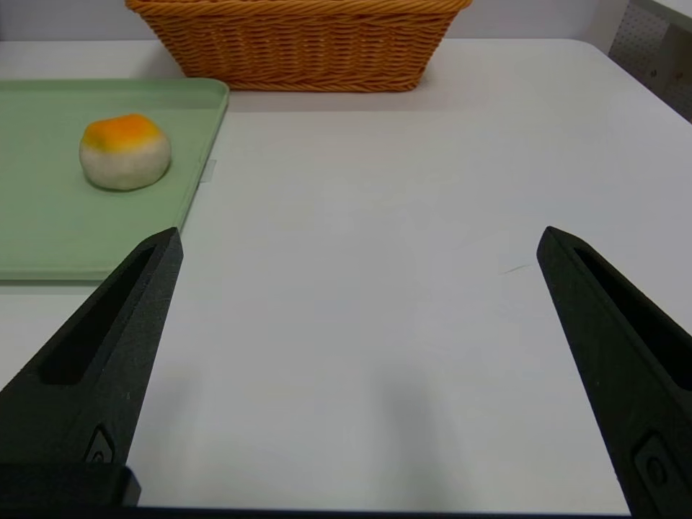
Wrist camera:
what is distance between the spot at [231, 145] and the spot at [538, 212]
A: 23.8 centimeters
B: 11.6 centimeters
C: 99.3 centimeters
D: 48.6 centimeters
A

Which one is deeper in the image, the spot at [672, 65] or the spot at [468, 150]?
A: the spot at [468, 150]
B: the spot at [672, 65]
B

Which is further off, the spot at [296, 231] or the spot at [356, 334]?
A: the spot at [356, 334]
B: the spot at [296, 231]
B

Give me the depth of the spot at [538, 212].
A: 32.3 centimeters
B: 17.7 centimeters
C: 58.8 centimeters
A

